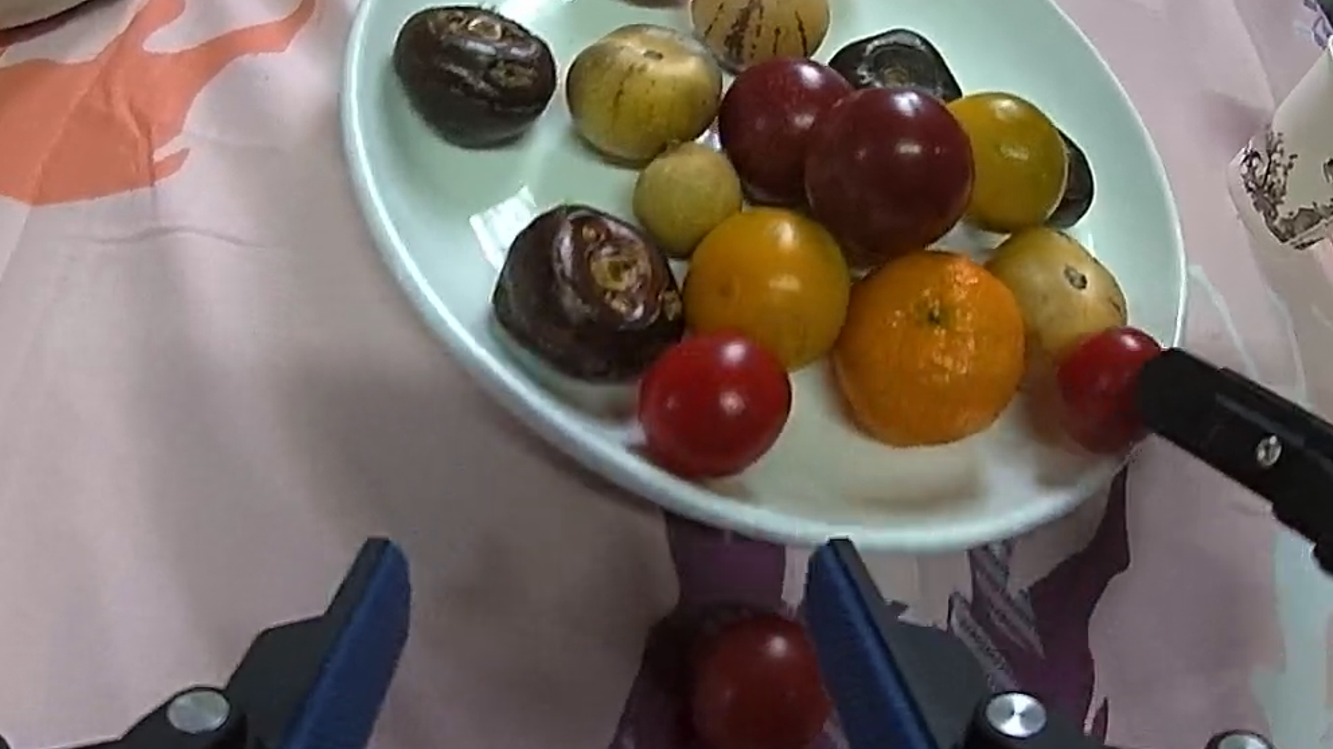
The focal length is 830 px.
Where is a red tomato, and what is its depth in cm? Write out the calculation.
Pixel: (712, 405)
Opposite edges: (656, 460), (766, 350)
Size in pixels = sqrt((766 - 656)^2 + (460 - 350)^2) = 156 px
Real size: about 3.0 cm
Depth = focal length * real size / size in pixels = 830 * 3.0 / 156 = 16.0 cm
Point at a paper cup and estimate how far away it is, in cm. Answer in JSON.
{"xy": [1294, 163], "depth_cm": 24.0}
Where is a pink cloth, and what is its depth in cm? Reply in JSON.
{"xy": [115, 357], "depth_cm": 17.6}
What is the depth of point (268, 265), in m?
0.192
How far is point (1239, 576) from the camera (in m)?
0.204
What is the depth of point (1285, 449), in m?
0.113
